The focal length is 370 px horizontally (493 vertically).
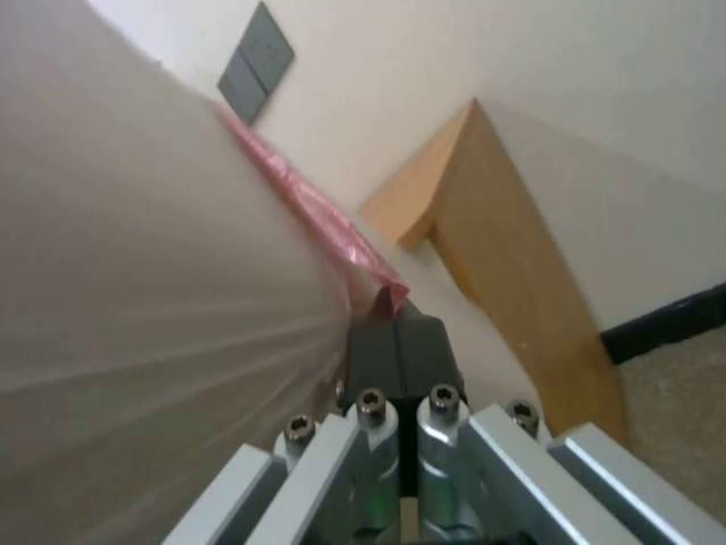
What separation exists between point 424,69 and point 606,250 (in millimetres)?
366

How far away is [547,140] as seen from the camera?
560 mm

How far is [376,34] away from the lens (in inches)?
23.44

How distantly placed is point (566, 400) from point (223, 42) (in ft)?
2.400

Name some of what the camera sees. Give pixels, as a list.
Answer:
- red band (399, 291)

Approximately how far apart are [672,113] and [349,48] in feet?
1.557

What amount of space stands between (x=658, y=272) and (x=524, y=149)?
0.255m

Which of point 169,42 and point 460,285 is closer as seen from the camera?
point 460,285

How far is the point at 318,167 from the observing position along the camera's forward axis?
0.741m

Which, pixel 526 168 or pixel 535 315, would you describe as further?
pixel 526 168

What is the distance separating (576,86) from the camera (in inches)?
20.38

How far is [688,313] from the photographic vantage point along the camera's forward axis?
0.571m

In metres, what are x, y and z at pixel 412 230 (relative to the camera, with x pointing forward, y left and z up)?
(0.318, -0.042, 0.028)

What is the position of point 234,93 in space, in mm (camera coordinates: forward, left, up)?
(742, 261, 274)

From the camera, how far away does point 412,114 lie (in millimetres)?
625

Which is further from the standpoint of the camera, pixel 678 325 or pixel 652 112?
pixel 678 325

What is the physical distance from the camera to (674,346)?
58.6cm

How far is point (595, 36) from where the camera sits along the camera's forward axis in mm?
487
